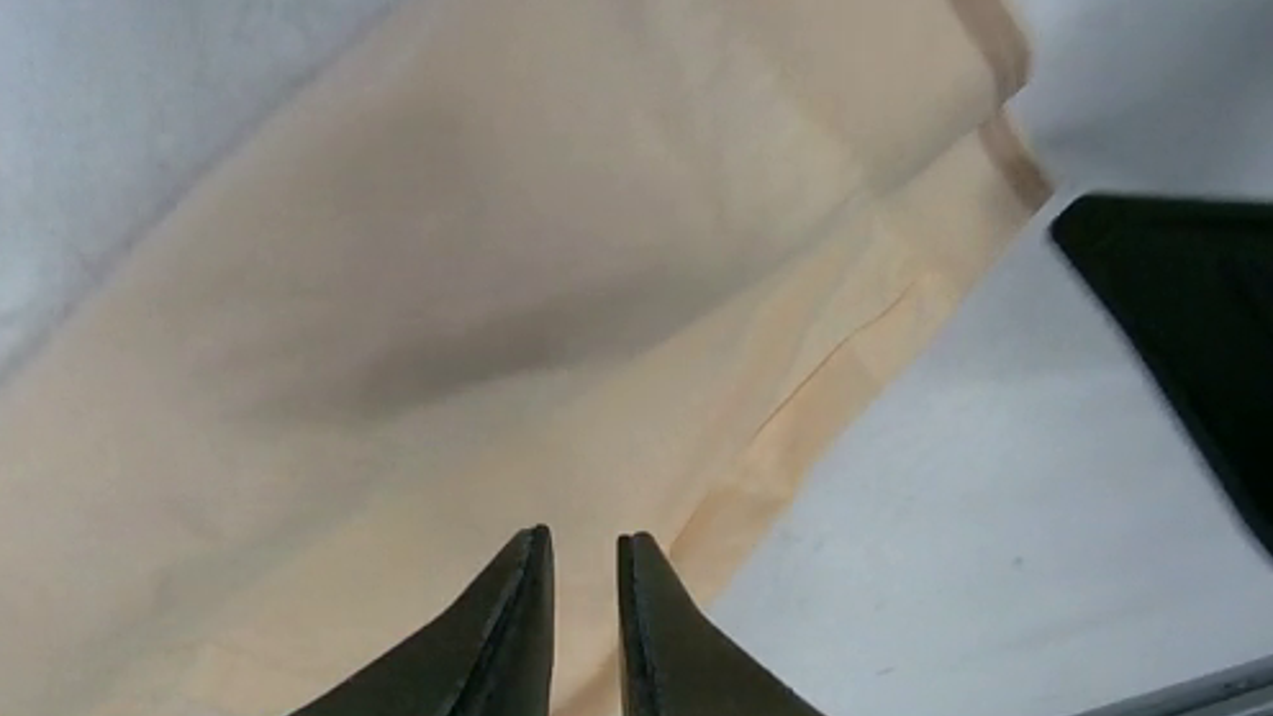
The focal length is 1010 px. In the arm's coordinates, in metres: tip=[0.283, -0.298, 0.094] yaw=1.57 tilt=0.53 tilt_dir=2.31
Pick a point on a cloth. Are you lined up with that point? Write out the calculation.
Cloth: at (581, 255)
Spot straight below the gripper: (465, 353)
Offset right in the picture ≈ 0.024 m
Offset up in the picture ≈ 0.019 m
Picture right, in the arm's axes = (cos(yaw), sin(yaw)) = (cos(1.57), sin(1.57)) = (0.001, 1.000)
Picture up, in the arm's axes = (-sin(yaw), cos(yaw)) = (-1.000, 0.001)
Move = offset right × picture right + offset up × picture up = 0.024 × (0.001, 1.000) + 0.019 × (-1.000, 0.001) = (-0.019, 0.024) m
New position = tip + move = (0.283, -0.298) + (-0.019, 0.024) = (0.264, -0.274) m
Length of the move = √((-0.019)² + 0.024²) = 0.031 m
Lined up (within 0.02 m)? 0.031 ≥ 0.02, so no
